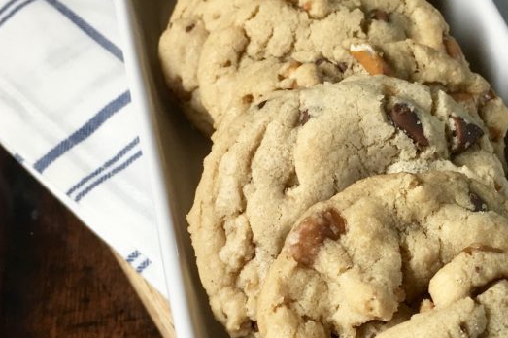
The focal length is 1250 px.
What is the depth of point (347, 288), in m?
0.28
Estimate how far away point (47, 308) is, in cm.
38.3
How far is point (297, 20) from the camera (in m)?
0.34
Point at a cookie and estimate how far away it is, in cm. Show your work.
Pixel: (320, 169)
Endpoints: (191, 231), (469, 106)
Size in pixels = √((469 - 191)² + (231 - 106)²) = 305 px
True size ≈ 7.4 cm
Distance = focal length × true size / size in pixels = 1250 × 7.4 / 305 = 30.3 cm
